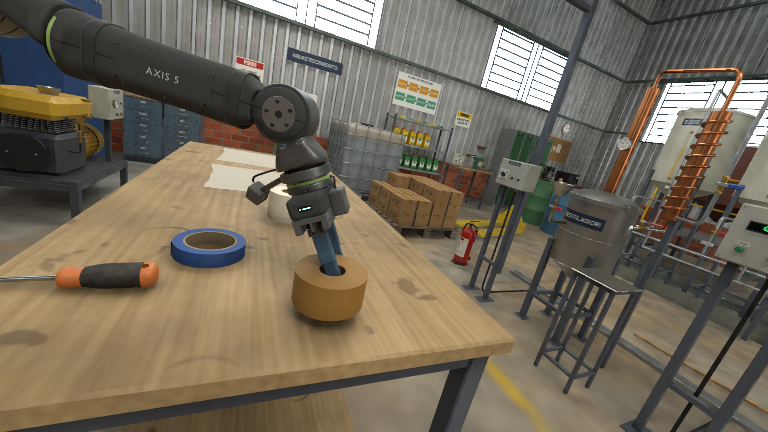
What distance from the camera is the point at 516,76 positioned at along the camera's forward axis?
6816 mm

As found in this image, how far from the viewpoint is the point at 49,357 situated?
0.28m

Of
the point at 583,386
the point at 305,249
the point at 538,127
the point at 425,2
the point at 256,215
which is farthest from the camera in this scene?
the point at 538,127

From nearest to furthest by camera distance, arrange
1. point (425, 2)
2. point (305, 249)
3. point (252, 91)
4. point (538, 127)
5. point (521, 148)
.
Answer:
1. point (252, 91)
2. point (305, 249)
3. point (425, 2)
4. point (521, 148)
5. point (538, 127)

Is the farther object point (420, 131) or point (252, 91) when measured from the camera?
point (420, 131)

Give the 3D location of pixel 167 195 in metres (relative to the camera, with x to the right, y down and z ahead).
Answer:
(-0.546, -0.052, 0.754)

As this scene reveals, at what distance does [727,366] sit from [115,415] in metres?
3.71

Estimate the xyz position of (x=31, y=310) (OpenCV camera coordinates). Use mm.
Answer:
(-391, 105, 332)

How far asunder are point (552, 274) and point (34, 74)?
18.311 feet

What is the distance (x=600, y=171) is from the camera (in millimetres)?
8541

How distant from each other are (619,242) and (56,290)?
2461mm

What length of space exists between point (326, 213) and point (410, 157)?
5618 mm

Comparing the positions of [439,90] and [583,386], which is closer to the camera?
[583,386]

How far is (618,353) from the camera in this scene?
7.101 ft

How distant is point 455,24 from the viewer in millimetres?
5853

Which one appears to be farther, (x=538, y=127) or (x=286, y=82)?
(x=538, y=127)

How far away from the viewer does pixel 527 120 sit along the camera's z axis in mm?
7286

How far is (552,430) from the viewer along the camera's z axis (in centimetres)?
140.2

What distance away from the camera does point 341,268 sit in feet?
1.46

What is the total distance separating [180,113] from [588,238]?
495.5cm

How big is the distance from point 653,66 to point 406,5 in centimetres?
682.8

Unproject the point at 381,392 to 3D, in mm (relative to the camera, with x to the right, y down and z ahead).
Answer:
(-12, 824, 1396)

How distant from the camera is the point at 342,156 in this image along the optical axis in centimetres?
449.6
